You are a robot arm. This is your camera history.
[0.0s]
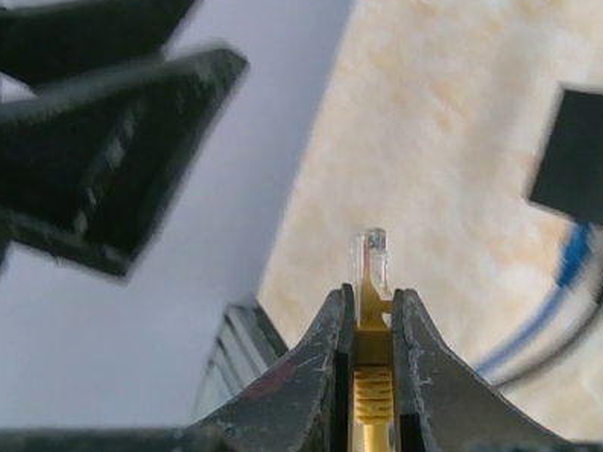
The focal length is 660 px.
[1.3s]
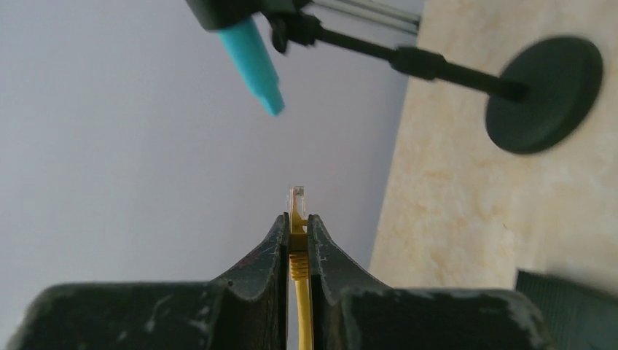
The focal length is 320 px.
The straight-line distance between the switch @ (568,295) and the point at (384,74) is 0.54 meters.
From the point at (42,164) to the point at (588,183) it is 0.76 meters.
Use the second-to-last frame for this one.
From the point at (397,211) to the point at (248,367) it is 0.28 meters.
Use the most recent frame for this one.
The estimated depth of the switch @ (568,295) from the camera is 0.21 meters.
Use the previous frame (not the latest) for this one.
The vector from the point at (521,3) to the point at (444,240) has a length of 0.16 meters.
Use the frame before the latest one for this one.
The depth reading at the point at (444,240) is 0.44 meters.
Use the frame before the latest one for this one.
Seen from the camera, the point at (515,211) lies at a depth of 0.38 meters.
